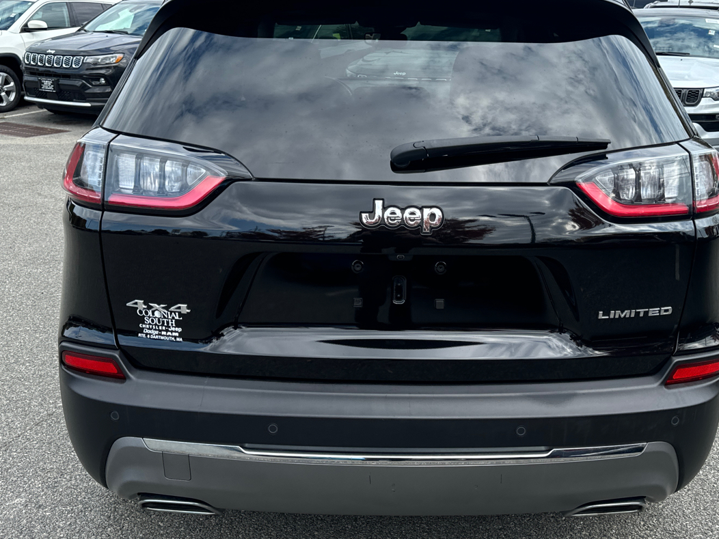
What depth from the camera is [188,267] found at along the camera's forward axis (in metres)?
2.05

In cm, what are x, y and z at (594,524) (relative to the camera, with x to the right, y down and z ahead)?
(82, 88, 285)

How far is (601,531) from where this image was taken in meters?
2.79

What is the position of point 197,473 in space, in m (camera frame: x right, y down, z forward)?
(-0.40, 0.51, 2.09)

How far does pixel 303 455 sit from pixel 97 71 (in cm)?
1081

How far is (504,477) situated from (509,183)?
0.73 meters

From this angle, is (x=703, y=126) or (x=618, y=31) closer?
(x=618, y=31)

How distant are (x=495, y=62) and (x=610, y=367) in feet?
2.76

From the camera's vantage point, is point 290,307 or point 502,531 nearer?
point 290,307

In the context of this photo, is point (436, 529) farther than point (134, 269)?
Yes

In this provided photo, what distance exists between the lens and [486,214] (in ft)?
6.42

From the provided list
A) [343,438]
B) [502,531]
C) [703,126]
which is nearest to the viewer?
[343,438]

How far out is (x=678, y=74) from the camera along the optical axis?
8.68m

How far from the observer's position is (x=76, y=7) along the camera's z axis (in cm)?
1408

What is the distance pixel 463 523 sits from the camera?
2817mm

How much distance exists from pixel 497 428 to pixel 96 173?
3.94 ft

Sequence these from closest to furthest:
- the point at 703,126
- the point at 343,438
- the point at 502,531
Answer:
the point at 343,438 → the point at 502,531 → the point at 703,126

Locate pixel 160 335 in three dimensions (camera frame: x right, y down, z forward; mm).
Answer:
(-501, 167, 2098)

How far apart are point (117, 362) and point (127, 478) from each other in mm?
304

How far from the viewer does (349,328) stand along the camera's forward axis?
2052 millimetres

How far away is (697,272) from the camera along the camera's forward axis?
2.10 m

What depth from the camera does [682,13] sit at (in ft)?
35.0

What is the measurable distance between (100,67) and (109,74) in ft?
0.48
